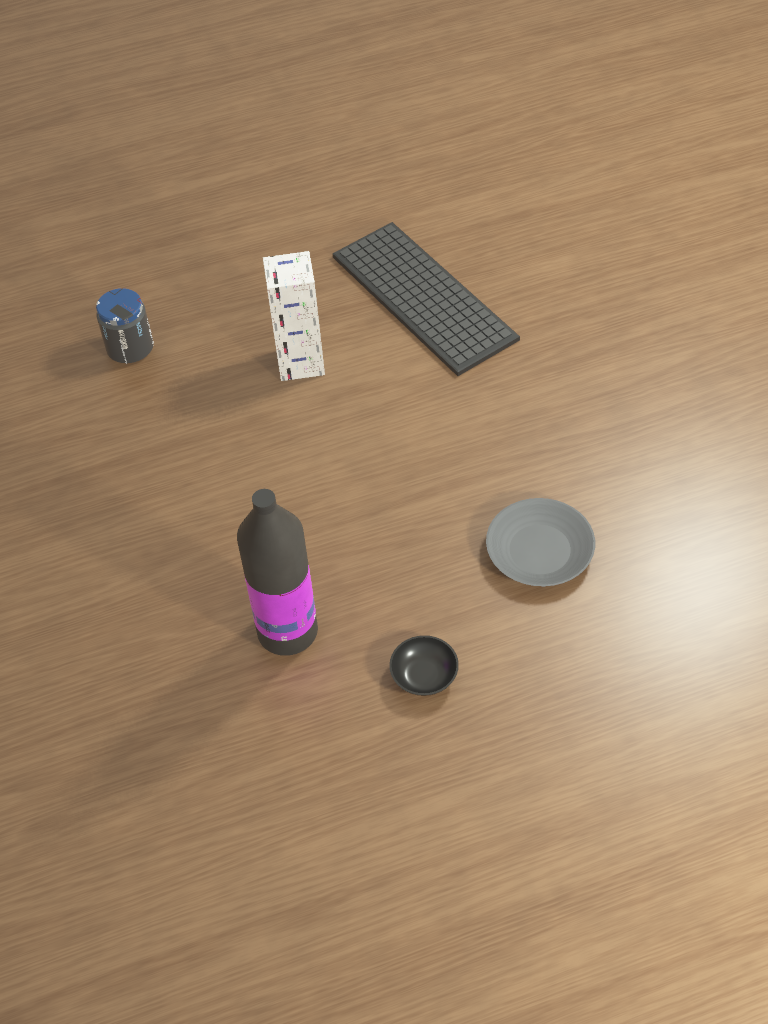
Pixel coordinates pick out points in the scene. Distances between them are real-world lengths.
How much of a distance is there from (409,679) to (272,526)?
0.33 metres

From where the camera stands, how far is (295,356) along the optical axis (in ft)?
7.66

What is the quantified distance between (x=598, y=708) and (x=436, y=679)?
0.743ft

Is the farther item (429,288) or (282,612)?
(429,288)

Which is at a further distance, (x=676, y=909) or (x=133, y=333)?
(x=133, y=333)

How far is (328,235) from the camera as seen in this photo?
2.58 m

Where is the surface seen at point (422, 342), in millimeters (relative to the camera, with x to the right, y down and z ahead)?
(64, -282, 2411)

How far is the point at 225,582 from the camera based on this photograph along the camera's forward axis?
2141 mm

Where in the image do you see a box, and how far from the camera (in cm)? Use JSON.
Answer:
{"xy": [294, 315], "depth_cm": 226.2}

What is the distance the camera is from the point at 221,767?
1.96m

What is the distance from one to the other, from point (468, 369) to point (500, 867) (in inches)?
33.80

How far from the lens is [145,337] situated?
238.9cm

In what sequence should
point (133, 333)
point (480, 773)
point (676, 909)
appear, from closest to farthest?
point (676, 909), point (480, 773), point (133, 333)

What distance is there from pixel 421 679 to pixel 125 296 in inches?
32.52

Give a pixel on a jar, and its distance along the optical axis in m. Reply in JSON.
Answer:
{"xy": [124, 325], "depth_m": 2.345}

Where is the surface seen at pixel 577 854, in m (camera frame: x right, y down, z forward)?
(0.249, 0.440, 1.861)

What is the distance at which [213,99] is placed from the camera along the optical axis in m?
2.83

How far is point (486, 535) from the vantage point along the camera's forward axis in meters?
2.14

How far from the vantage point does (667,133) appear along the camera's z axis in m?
2.71
